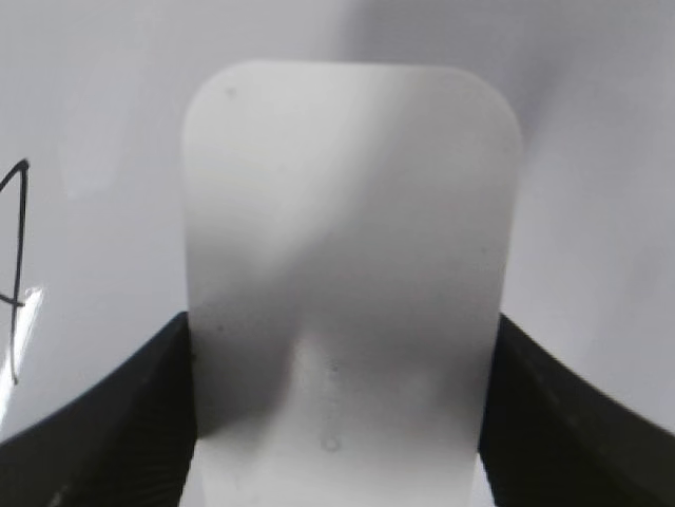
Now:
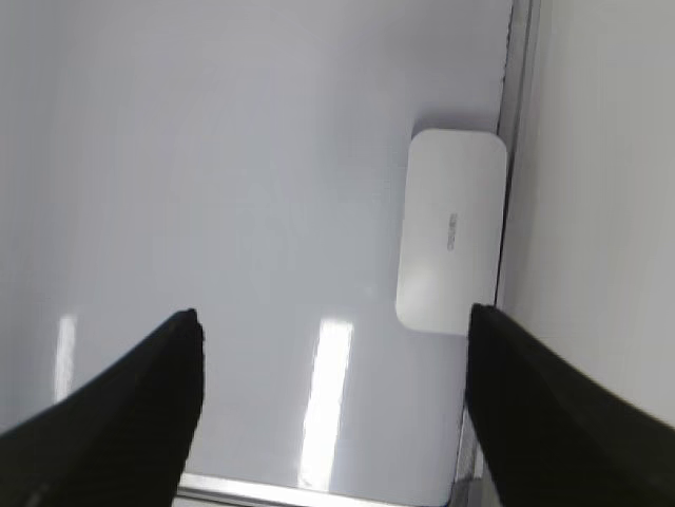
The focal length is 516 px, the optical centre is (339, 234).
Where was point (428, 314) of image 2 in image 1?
out of view
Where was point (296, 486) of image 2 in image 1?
out of view
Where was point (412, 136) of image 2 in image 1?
out of view
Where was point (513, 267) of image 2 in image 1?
out of view
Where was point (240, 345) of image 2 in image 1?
out of view
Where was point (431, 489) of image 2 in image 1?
out of view
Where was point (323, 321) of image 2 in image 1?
out of view
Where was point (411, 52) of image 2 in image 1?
out of view
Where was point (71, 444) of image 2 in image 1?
on the gripper
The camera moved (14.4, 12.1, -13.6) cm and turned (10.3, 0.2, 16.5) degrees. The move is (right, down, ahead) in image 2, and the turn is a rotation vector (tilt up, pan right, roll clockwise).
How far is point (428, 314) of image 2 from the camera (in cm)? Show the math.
Match in image 1: out of view, so can't triangulate
Depth ≈ 34.7 cm
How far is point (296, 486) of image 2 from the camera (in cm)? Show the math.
Match in image 1: out of view, so can't triangulate
Depth ≈ 36.7 cm
